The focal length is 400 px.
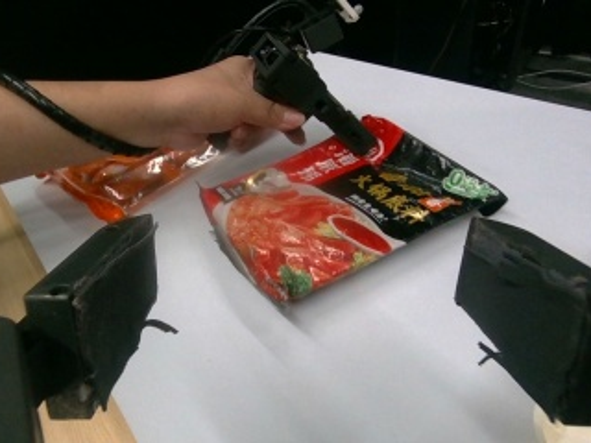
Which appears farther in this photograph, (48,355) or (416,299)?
(416,299)

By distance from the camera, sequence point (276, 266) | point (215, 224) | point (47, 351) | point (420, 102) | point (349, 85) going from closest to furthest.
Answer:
1. point (47, 351)
2. point (276, 266)
3. point (215, 224)
4. point (420, 102)
5. point (349, 85)

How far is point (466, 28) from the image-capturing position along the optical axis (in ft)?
4.89

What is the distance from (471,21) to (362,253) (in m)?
1.52

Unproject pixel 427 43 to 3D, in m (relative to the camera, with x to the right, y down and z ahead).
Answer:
(0.477, -0.649, 1.491)

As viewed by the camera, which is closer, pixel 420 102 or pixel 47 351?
pixel 47 351

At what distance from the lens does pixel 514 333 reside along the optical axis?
0.274 ft

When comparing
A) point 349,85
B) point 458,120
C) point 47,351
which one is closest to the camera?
point 47,351

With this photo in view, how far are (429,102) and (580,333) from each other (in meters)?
0.46

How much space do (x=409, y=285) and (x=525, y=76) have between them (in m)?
2.02

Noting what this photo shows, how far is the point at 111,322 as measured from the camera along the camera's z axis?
7.1 centimetres

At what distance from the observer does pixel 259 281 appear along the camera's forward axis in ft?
0.91

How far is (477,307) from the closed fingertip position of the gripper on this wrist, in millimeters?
46

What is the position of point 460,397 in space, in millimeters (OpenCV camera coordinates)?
(89, 96, 223)

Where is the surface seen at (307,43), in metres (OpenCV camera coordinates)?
(0.009, -0.141, 0.317)

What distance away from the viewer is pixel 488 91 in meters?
0.49

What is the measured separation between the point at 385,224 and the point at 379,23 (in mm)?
1395

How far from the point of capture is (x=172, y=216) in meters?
0.37

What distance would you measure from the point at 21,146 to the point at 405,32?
1.45m

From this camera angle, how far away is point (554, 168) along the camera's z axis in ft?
1.19

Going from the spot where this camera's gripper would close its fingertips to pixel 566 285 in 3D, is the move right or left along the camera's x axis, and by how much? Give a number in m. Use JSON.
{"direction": "right", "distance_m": 0.045}

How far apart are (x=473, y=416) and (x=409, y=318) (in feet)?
0.22

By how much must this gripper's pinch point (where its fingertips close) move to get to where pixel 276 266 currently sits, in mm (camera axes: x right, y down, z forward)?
(-14, 24, 160)

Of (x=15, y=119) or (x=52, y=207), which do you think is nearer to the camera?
(x=15, y=119)

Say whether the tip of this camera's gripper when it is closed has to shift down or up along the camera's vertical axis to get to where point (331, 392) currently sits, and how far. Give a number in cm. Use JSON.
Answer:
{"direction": "down", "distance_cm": 9.2}

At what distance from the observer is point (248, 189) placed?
13.01 inches

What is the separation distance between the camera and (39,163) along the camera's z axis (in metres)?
0.31
